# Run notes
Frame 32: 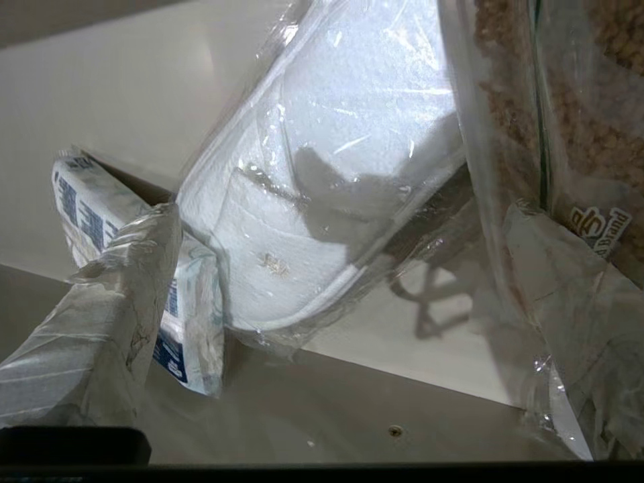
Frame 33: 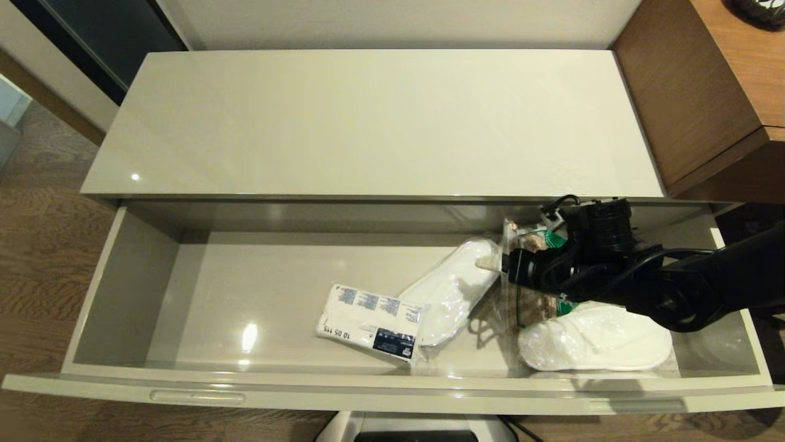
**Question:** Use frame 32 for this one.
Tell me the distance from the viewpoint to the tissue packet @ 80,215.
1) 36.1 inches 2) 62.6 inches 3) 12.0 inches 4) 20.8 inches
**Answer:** 3

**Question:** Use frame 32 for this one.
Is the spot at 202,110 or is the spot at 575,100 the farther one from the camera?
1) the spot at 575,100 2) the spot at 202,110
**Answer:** 2

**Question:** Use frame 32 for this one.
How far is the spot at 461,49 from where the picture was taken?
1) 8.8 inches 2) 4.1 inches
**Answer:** 2

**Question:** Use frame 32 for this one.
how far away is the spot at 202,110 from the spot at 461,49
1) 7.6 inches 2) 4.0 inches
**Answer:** 1

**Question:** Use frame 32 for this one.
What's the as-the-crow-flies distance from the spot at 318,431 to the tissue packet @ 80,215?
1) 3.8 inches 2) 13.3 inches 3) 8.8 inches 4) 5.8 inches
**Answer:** 3

